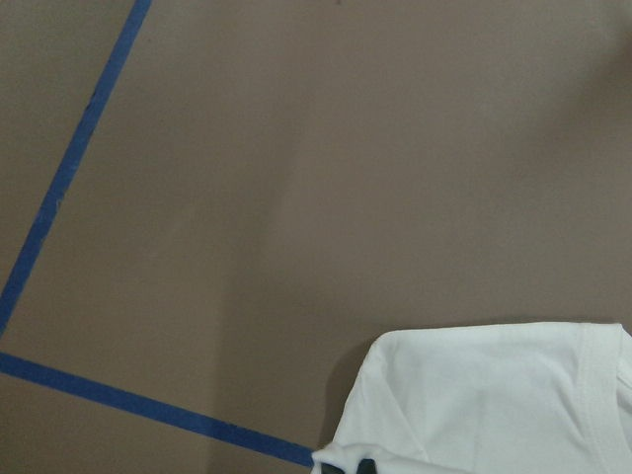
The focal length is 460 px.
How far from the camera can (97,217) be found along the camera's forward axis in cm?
26.9

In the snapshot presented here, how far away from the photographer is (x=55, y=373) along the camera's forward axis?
0.251 meters

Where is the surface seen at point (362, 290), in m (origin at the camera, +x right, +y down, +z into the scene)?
(0.028, 0.031, 0.282)

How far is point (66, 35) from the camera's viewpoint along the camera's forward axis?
0.942ft

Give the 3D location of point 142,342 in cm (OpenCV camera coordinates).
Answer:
(-9.8, 5.8, 26.0)

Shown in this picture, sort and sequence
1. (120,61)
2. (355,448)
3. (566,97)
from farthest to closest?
(566,97)
(120,61)
(355,448)

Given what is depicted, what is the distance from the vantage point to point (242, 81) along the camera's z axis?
0.974ft

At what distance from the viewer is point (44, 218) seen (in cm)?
26.5

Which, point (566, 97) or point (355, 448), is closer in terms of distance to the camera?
point (355, 448)

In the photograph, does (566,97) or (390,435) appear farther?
(566,97)

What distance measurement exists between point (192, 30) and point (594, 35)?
292mm

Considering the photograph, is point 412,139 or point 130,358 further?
point 412,139

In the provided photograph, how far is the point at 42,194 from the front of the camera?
0.268m

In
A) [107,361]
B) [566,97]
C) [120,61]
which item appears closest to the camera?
[107,361]

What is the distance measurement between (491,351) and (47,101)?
31.1 centimetres

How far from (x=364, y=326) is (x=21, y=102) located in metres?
0.248

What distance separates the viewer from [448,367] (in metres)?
0.278

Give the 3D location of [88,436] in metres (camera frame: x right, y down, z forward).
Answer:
(-0.123, 0.107, 0.248)

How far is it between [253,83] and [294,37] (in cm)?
4.5

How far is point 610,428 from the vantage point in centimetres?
28.4

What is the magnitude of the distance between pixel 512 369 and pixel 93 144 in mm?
290

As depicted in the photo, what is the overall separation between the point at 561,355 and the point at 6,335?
0.328 metres

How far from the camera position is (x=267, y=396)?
10.36 inches
